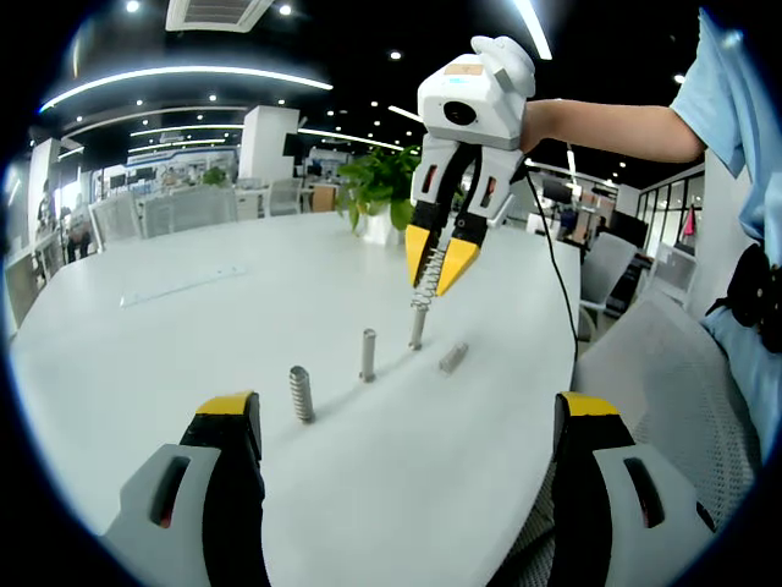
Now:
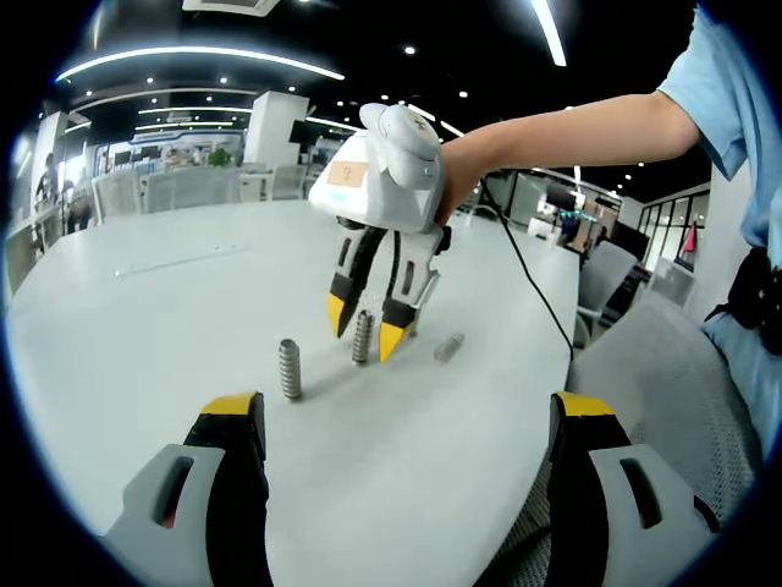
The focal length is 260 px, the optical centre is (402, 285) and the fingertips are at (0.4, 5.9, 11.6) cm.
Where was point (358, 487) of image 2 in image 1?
[371, 499]
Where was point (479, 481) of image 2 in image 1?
[488, 486]
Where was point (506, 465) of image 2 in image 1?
[514, 469]
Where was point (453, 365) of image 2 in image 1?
[458, 375]
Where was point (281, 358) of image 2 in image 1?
[292, 385]
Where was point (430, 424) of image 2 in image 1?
[438, 435]
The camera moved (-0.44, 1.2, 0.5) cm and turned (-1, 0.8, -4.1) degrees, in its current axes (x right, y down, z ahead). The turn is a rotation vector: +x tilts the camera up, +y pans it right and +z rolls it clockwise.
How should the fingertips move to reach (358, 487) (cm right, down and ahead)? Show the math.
Same point in image 1: (371, 499)
Lens distortion: too large to triangulate
Depth by eye ≈ 13.0 cm
Right of the camera ≈ -2.9 cm
Down from the camera ≈ 13.3 cm
From the fingertips = (right, down, depth) - fingertips = (-2.9, 13.3, 13.0) - (0.4, 5.9, 11.6) = (-3.3, 7.4, 1.4) cm
If I closed now, would that point be between the fingertips? no
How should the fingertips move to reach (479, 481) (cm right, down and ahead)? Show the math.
Same point in image 1: (488, 486)
Lens distortion: large, but it mostly cancels out here
Without the rotation = (488, 486) rotated by (1, -0.8, 4.1) degrees = (469, 483)
Disparity in x = 469 - 479 = -10 px
Pixels from centre = 469 - 402 = 67 px
Depth = (focal length * move right - pixels from centre * move ahead) / disparity = (260 * (-0.44) - 67 * 0.5) / (-10) = (-114.4 - 33.5) / (-10) = -147.9 / (-10) = 14.8 cm
Right of the camera ≈ 5.8 cm
Down from the camera ≈ 14.8 cm
From the fingertips = (right, down, depth) - fingertips = (5.8, 14.8, 14.8) - (0.4, 5.9, 11.6) = (5.4, 8.9, 3.2) cm
If I closed now, would that point be between the fingertips? no
